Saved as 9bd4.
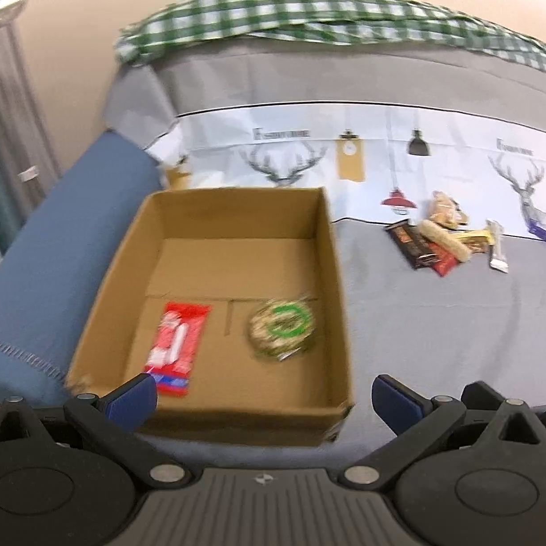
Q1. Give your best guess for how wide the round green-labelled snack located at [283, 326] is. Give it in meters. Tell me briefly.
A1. The round green-labelled snack located at [283, 326]: about 0.085 meters.

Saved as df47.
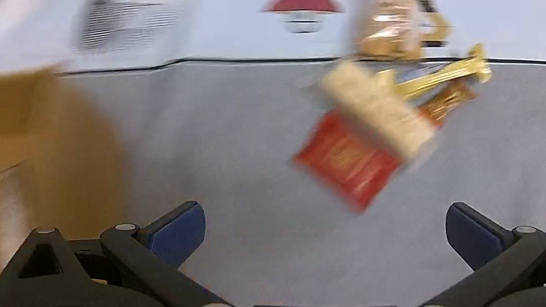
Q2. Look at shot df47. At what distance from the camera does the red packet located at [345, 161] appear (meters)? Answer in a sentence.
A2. It's roughly 0.321 meters from the lens.

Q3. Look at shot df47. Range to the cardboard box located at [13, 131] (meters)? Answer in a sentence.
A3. That's 0.262 meters.

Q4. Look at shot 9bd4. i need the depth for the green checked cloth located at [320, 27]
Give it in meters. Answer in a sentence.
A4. It's about 0.528 meters away.

